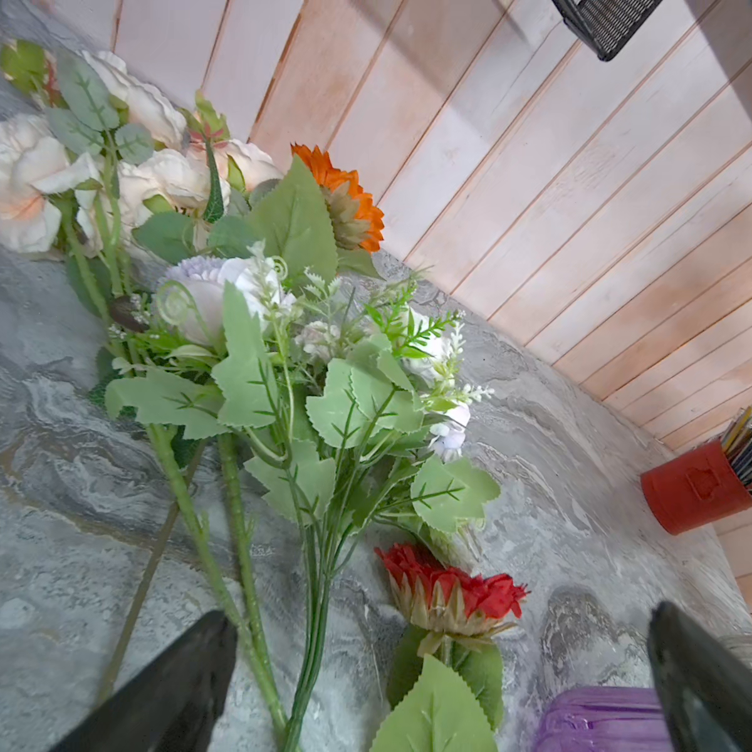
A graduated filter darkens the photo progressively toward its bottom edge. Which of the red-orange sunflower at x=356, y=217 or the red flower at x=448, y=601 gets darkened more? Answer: the red flower
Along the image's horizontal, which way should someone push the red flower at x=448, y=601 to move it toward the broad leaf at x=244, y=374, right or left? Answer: left
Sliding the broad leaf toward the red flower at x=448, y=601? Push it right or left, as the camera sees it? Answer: right
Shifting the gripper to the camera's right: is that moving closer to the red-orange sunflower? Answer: no
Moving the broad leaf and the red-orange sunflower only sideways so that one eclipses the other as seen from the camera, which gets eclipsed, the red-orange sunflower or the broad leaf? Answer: the red-orange sunflower
